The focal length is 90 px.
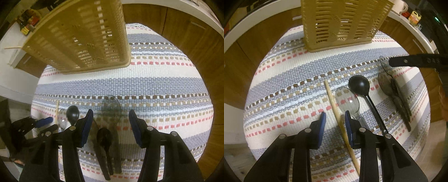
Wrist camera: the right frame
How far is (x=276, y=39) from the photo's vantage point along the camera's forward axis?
0.222m

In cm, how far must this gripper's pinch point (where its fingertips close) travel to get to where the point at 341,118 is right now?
1.1

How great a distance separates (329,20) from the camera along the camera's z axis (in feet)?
0.341

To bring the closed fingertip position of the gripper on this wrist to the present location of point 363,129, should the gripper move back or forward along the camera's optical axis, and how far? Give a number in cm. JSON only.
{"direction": "back", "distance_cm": 5.2}

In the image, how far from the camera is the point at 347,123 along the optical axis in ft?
0.326

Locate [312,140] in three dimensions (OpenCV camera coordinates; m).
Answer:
(-0.021, 0.043, 0.067)

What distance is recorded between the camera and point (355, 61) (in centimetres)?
17.2

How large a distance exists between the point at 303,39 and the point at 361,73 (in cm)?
16.0

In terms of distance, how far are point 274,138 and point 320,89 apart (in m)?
0.121

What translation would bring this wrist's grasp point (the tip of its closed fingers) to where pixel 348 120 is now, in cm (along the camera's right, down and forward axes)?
(1.5, -0.1, -3.2)

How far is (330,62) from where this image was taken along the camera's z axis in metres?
0.163

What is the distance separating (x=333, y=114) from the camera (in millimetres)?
133

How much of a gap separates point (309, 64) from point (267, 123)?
0.135 m

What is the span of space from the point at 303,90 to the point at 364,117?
11.3 cm

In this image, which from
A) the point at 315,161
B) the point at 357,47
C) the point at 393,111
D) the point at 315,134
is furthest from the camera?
the point at 357,47

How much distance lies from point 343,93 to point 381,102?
8.1 centimetres

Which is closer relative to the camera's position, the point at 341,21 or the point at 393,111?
the point at 341,21

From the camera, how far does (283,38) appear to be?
169 millimetres

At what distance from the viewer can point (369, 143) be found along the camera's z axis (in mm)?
59

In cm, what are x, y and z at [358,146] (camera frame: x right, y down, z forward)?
(2.1, 4.9, 6.5)

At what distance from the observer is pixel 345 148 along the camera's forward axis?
0.389 feet

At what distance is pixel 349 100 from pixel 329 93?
37 millimetres

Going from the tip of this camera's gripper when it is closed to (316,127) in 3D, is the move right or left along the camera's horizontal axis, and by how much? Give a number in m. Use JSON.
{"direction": "left", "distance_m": 0.020}

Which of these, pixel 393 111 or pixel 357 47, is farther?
pixel 357 47

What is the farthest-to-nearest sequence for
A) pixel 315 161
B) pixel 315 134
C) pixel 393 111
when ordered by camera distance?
pixel 393 111, pixel 315 161, pixel 315 134

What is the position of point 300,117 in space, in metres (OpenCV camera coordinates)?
(-0.056, 0.039, 0.124)
